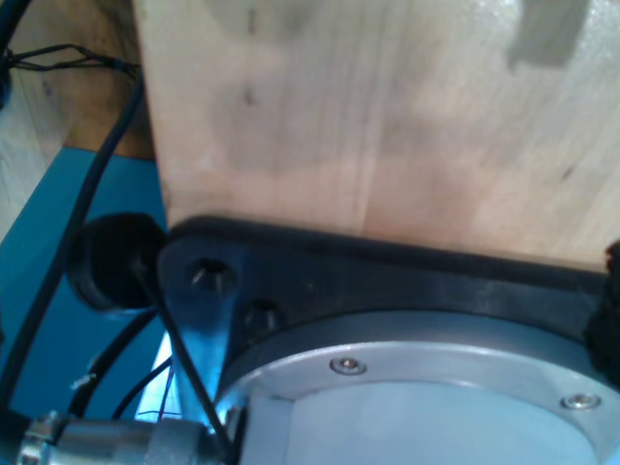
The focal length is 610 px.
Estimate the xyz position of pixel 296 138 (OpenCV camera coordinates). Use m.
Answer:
(-0.003, -0.018, 0.115)

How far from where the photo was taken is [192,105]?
0.11 meters

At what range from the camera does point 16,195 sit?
1348 millimetres

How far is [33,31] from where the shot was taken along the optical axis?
103.4 cm

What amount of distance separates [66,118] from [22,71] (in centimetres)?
11.0

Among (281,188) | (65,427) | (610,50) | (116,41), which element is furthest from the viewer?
(116,41)

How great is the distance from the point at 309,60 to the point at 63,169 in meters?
1.25

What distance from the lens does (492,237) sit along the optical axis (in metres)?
0.13

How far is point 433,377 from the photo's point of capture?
0.454 ft

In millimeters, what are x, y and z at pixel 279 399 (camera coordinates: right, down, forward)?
(-8, 42, 153)

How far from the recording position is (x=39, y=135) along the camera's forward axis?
1213 millimetres

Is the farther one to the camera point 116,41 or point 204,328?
point 116,41

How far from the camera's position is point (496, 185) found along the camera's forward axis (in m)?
0.12

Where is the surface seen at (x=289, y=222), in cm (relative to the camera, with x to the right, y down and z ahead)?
(-0.4, -0.2, 13.2)

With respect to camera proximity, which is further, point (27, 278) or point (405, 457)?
point (27, 278)

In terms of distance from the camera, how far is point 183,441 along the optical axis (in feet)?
0.49

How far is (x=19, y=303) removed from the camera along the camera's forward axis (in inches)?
43.45

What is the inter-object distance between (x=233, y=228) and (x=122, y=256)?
31 millimetres

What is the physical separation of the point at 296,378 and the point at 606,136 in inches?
3.35

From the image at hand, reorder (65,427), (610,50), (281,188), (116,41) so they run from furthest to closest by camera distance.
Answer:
(116,41) > (65,427) > (281,188) > (610,50)

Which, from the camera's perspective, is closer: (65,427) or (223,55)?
(223,55)

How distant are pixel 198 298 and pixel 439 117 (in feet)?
0.24

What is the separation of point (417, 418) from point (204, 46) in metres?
0.09
